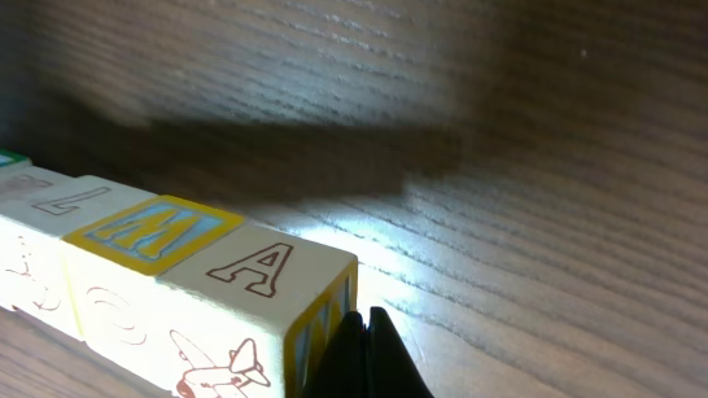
- how far away is the spot at (488,374) from the camera in this shot
Round it. Write numbers in words.
- Fourteen centimetres.
- If I'm looking through this camera, how far away is the spot at (377,344)? Round it. Write numbers in words.
- Eight centimetres.
- Looking at this photo, what's the depth of the spot at (550,35)? Round it. Write numbers in words.
- Ten centimetres.
- What's the z-distance of the spot at (91,132) from the camera? Round it. Write numbers in words.
- Fourteen centimetres.
- Say how far the spot at (377,344) is from the spot at (180,14). Round it. Write numbers in words.
- Eleven centimetres.
- I need to know: is the spot at (35,392) nearer the camera than the spot at (180,14) is? True or false?
- False.
- What's the spatial distance between the spot at (550,35) and the spot at (91,132)? Round it. Write numbers in words.
- Fourteen centimetres.
